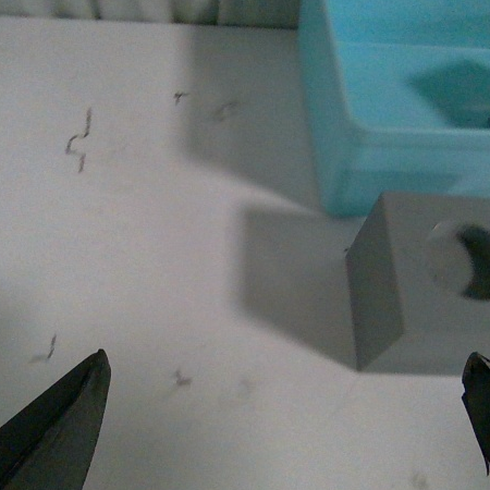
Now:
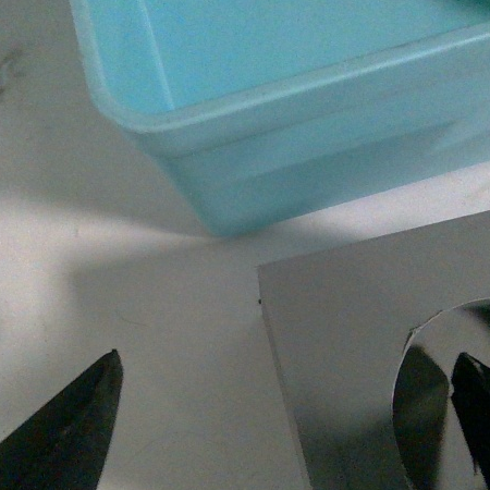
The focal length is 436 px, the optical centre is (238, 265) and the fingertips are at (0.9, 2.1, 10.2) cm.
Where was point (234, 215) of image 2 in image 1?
[351, 196]
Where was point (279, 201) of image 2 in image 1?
[373, 196]
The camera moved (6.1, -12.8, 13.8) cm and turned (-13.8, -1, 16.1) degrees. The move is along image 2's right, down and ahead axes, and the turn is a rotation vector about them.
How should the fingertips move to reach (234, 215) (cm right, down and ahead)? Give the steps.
In image 1: (351, 196)
Lens distortion: small
Without the rotation = (351, 196) rotated by (13.8, 1, -16.1) degrees = (327, 49)
Shift in y = 49 - 215 = -166 px
Pixels from centre = 49 - 265 = -216 px
Depth = (focal length * move down - pixels from centre * move ahead) / shift = (436 * (-12.8) - (-216) * 13.8) / (-166) = (-5580.8 - (-2980.8)) / (-166) = -2600 / (-166) = 15.7 cm
Right of the camera = (x - centre x) * depth / focal length = (234 - 238) * 15.7 / 436 = -0.1 cm
Down from the camera = (y - centre y) * depth / focal length = (215 - 265) * 15.7 / 436 = -1.8 cm
Offset = (right, down, depth) - fingertips = (-0.1, -1.8, 15.7) - (0.9, 2.1, 10.2) = (-1.0, -3.9, 5.5) cm
Between the fingers? no
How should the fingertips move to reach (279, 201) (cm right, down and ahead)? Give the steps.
In image 1: (373, 196)
Lens distortion: small
Without the rotation = (373, 196) rotated by (13.8, 1, -16.1) degrees = (351, 42)
Shift in y = 42 - 201 = -159 px
Pixels from centre = 42 - 265 = -223 px
Depth = (focal length * move down - pixels from centre * move ahead) / shift = (436 * (-12.8) - (-223) * 13.8) / (-159) = (-5580.8 - (-3077.4)) / (-159) = -2503.4 / (-159) = 15.7 cm
Right of the camera = (x - centre x) * depth / focal length = (279 - 238) * 15.7 / 436 = 1.5 cm
Down from the camera = (y - centre y) * depth / focal length = (201 - 265) * 15.7 / 436 = -2.3 cm
Offset = (right, down, depth) - fingertips = (1.5, -2.3, 15.7) - (0.9, 2.1, 10.2) = (0.6, -4.4, 5.5) cm
Between the fingers? no
